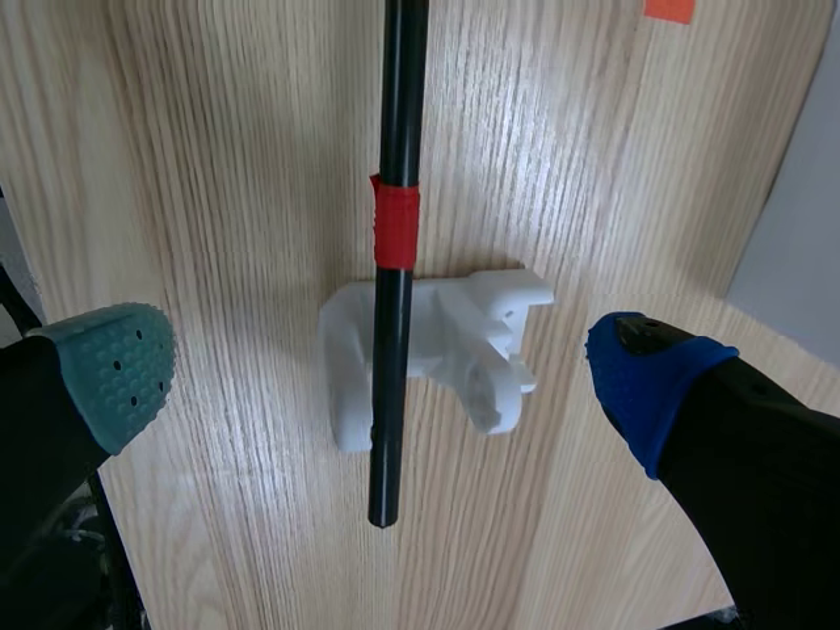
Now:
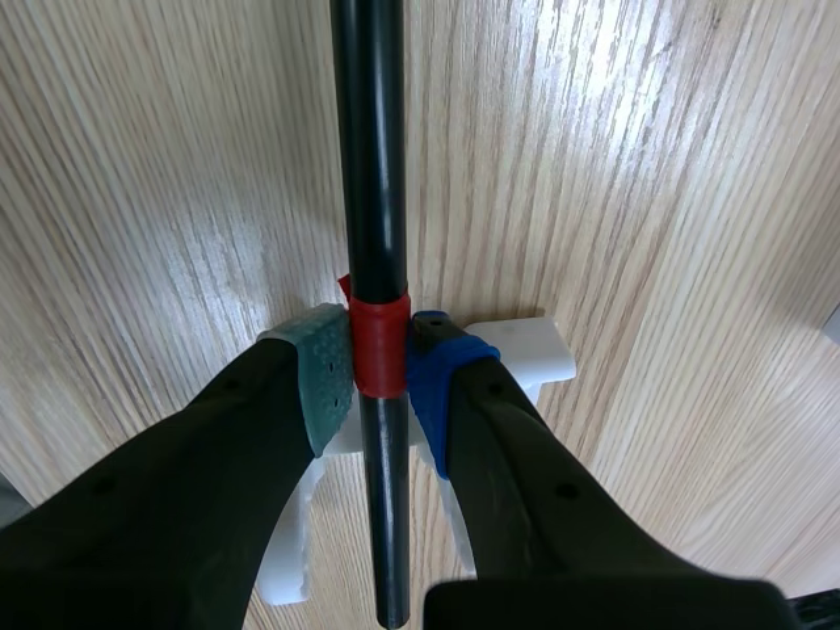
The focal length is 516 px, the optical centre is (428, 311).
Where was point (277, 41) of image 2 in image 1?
[363, 49]
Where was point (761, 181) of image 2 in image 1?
[667, 172]
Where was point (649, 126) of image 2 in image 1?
[591, 126]
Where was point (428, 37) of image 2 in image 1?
[455, 55]
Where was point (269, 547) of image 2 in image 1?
[343, 400]
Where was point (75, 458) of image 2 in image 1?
hidden
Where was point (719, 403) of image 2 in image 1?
hidden
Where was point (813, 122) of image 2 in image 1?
[694, 131]
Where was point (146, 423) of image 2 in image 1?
[207, 358]
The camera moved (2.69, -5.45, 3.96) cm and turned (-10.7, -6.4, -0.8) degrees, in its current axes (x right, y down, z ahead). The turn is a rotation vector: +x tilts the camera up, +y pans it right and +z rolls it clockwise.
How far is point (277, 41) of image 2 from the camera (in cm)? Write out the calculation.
In image 1: (363, 49)
Lens distortion: small
Corrected for the turn = (363, 49) rotated by (10.7, 6.4, 0.8) degrees = (421, -84)
Disparity in x = 421 - 277 = 144 px
Pixels from centre = 421 - 428 = -7 px
Depth = (focal length × move right - pixels from centre × move ahead) / disparity = (516 × 2.69 - (-7) × 3.96) / 144 = (1388.04 - (-27.72)) / 144 = 1415.76 / 144 = 9.8 cm
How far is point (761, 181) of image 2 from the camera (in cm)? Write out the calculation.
In image 1: (667, 172)
Lens distortion: small
Corrected for the turn = (667, 172) rotated by (10.7, 6.4, 0.8) degrees = (766, 53)
Disparity in y = 53 - 181 = -128 px
Pixels from centre = 53 - 311 = -258 px
Depth = (focal length × move down - pixels from centre × move ahead) / disparity = (516 × (-5.45) - (-258) × 3.96) / (-128) = (-2812.2 - (-1021.68)) / (-128) = -1790.52 / (-128) = 14.0 cm
